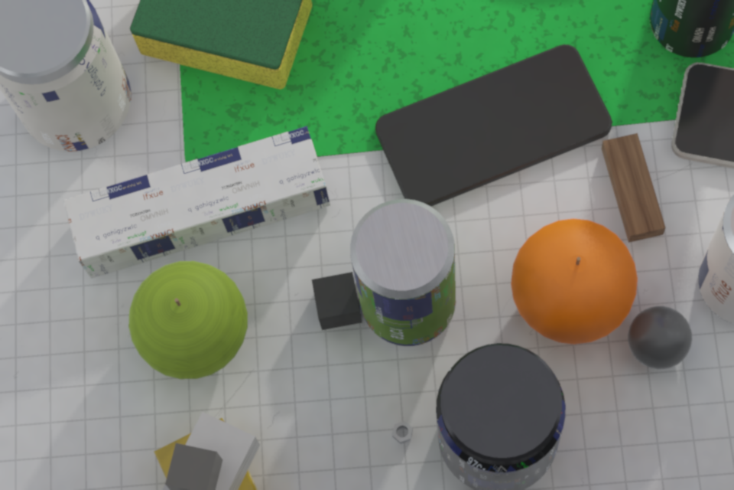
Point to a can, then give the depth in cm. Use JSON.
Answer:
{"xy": [404, 271], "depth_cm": 99.8}

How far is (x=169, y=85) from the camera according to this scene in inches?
46.56

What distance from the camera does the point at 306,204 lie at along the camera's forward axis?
112.6cm

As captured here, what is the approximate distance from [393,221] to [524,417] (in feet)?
0.483

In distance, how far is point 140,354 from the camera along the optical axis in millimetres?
1072

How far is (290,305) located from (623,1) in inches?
13.15

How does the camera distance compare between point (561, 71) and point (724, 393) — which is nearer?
point (724, 393)

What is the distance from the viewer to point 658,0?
1.124 metres

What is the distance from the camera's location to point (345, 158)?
3.792 feet

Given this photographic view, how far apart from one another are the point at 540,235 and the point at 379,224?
11.9cm

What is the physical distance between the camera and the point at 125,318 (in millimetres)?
1127

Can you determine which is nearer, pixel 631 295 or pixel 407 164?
pixel 631 295

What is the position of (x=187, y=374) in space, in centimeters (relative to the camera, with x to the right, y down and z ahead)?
(-11.9, 8.6, 106.7)

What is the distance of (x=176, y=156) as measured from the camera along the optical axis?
116.4cm

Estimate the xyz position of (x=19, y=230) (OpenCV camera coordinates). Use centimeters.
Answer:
(-25.0, -1.0, 115.3)

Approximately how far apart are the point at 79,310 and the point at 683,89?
45.8 centimetres

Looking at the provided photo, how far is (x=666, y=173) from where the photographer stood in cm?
113.8
